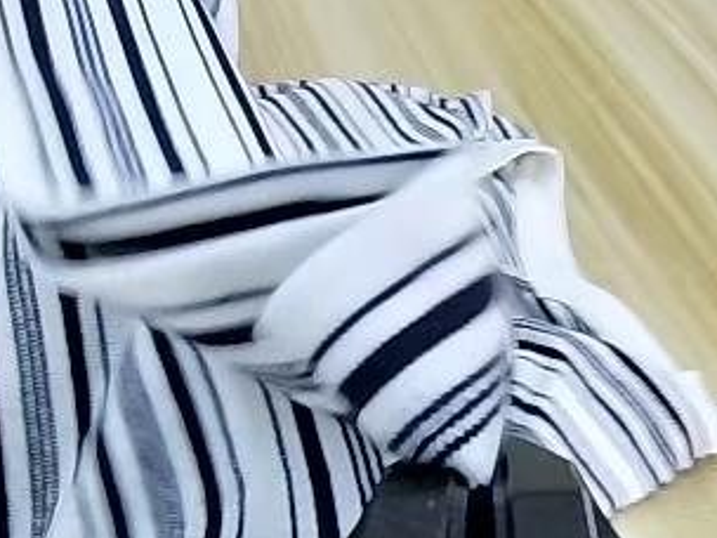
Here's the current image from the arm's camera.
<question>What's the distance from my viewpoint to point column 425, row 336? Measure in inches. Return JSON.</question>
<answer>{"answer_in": 2.9}</answer>
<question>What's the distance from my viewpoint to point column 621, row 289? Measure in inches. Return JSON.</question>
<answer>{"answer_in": 10.7}</answer>
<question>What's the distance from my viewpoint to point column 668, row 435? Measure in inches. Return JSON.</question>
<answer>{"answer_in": 8.3}</answer>
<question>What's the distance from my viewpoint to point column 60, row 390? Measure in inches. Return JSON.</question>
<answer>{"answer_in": 8.0}</answer>
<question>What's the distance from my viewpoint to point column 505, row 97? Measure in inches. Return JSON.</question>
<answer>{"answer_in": 14.5}</answer>
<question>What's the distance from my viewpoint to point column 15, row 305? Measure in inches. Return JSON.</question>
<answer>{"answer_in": 8.7}</answer>
